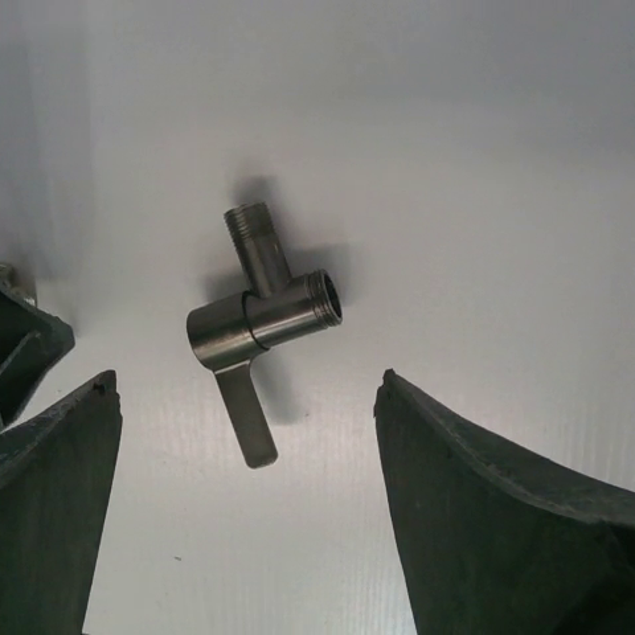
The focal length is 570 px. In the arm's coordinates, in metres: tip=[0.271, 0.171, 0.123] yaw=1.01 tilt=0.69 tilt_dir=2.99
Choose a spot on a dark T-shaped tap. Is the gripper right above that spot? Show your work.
Dark T-shaped tap: at (261, 318)
Spot straight below the gripper: (322, 301)
Gap right in the picture ≈ -0.026 m
Gap up in the picture ≈ -0.008 m
Picture right, in the arm's axes = (cos(yaw), sin(yaw)) = (cos(1.01), sin(1.01)) = (0.532, 0.847)
Picture up, in the arm's axes = (-sin(yaw), cos(yaw)) = (-0.847, 0.532)
Move = gap right * picture right + gap up * picture up = -0.026 * (0.532, 0.847) + (-0.008) * (-0.847, 0.532) = (-0.007, -0.026) m
New position = tip + move = (0.271, 0.171) + (-0.007, -0.026) = (0.264, 0.145) m
Length of the move = sqrt((-0.007)^2 + (-0.026)^2) = 0.027 m
Lined up (within 0.02 m)? 0.027 >= 0.02, so no
